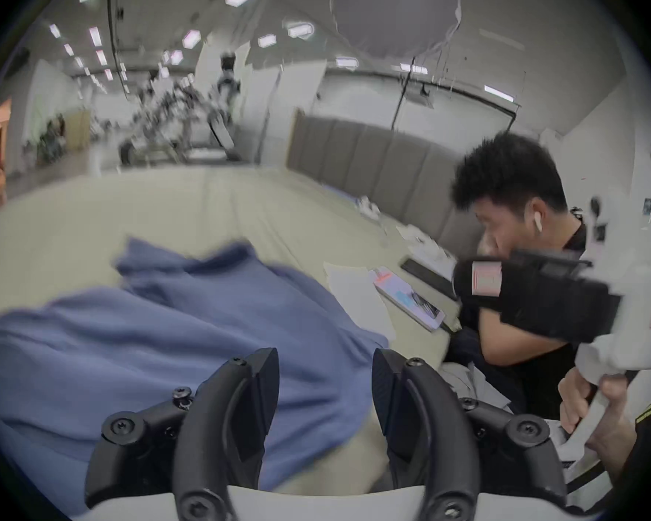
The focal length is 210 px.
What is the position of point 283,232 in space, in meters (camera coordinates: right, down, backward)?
(-0.092, -0.062, -0.445)

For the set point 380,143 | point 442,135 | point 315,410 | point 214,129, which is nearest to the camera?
point 315,410

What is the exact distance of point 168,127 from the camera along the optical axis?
320.3 cm

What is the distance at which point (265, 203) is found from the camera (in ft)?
1.868

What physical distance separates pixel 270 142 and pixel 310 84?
1104mm

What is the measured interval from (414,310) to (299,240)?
264 millimetres

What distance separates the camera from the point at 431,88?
4.311 meters

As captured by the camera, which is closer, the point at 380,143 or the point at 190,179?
the point at 190,179

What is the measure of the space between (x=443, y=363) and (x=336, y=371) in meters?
0.180

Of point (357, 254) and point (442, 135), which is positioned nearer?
point (357, 254)

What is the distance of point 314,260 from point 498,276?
0.313 meters

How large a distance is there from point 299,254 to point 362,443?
12.33 inches

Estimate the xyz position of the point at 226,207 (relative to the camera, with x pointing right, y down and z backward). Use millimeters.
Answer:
(-249, -135, -481)

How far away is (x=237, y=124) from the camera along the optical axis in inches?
135.63

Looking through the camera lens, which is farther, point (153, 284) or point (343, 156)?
point (343, 156)

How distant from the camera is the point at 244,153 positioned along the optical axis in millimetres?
3434

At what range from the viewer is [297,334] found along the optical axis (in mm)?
213

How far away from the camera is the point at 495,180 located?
0.257 m

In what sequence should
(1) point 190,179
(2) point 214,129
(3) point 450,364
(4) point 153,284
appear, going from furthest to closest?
(2) point 214,129 → (1) point 190,179 → (3) point 450,364 → (4) point 153,284

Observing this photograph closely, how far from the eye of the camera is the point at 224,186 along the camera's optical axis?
625 millimetres

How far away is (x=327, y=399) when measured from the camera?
170 millimetres

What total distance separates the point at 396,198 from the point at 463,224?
0.291m

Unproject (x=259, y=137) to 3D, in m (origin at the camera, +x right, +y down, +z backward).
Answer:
(-1.122, -2.096, -3.059)
